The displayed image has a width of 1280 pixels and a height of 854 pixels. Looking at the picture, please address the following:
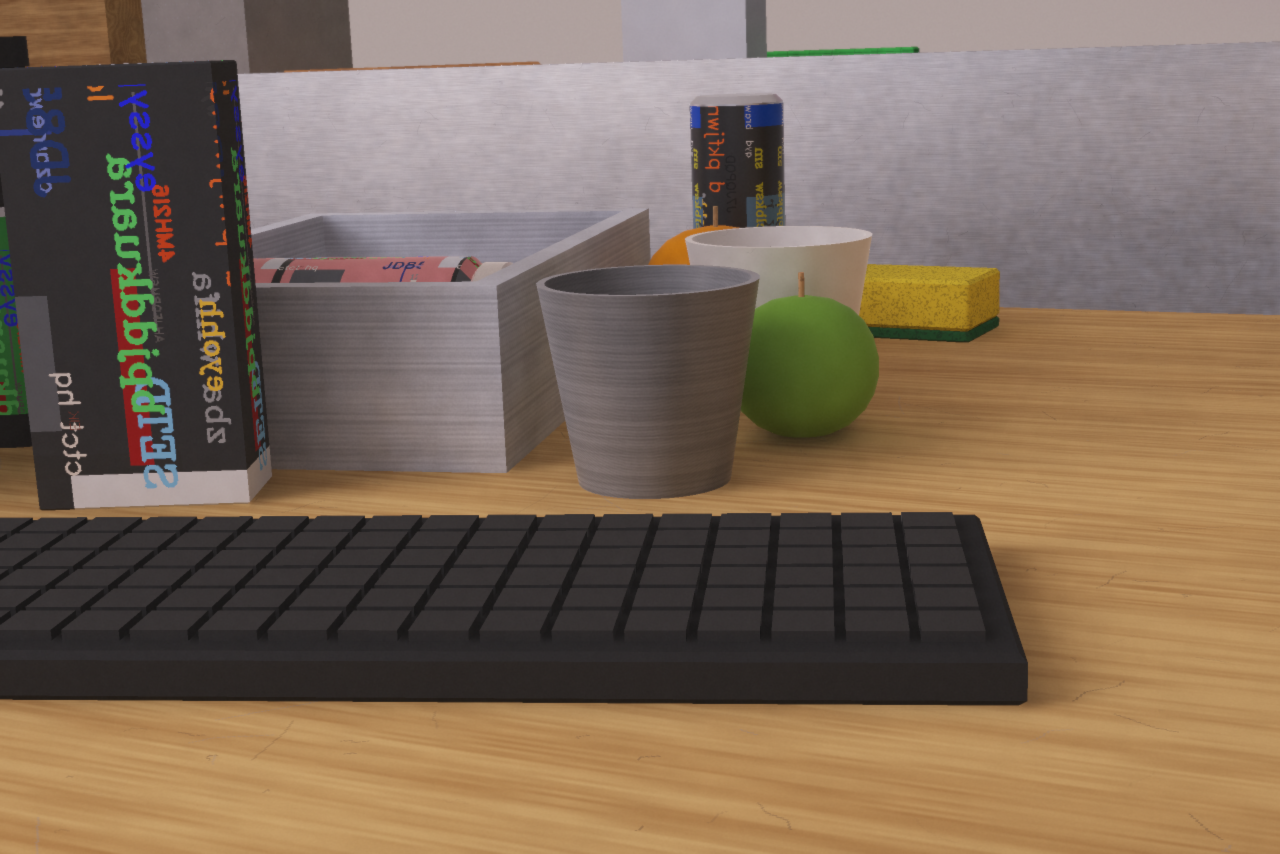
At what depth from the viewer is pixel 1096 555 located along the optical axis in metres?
0.544

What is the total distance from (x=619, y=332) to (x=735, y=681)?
0.673 ft

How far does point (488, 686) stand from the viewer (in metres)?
0.437

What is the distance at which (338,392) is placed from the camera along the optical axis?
0.683 metres

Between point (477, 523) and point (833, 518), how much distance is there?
0.377 feet

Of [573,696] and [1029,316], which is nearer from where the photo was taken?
[573,696]

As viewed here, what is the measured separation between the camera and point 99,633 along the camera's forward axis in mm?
455

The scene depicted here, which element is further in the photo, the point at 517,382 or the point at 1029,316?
the point at 1029,316

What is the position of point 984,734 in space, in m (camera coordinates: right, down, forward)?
(0.083, 0.074, 0.409)

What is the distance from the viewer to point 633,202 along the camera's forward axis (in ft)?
4.594

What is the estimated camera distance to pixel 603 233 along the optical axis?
2.748 feet

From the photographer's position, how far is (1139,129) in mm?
1228

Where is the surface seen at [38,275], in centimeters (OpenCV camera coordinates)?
(-22.1, -5.6, 62.4)

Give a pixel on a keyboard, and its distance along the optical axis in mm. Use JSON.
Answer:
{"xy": [509, 609], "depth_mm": 462}

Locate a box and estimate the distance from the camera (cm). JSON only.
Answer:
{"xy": [134, 283], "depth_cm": 62.5}

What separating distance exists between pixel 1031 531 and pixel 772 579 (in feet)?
0.418

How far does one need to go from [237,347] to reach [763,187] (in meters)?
0.402

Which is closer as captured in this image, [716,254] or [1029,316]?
[716,254]

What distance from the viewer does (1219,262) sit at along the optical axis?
1.226m
